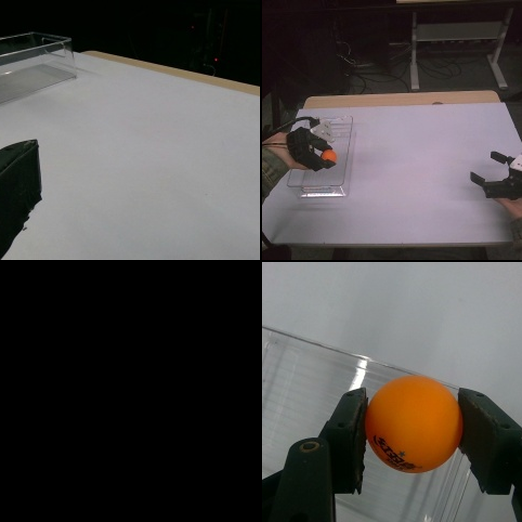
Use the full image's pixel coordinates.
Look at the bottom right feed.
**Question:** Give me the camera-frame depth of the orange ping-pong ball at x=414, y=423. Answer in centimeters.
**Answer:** 7.3 cm

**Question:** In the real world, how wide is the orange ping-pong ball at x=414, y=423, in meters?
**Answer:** 0.034 m

